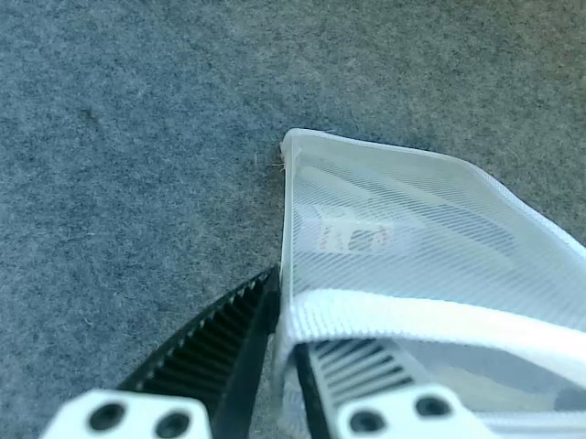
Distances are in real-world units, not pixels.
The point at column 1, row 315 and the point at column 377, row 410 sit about 245 mm from each other.
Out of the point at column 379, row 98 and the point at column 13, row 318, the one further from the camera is the point at column 379, row 98.
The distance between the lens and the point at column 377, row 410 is 75 mm.
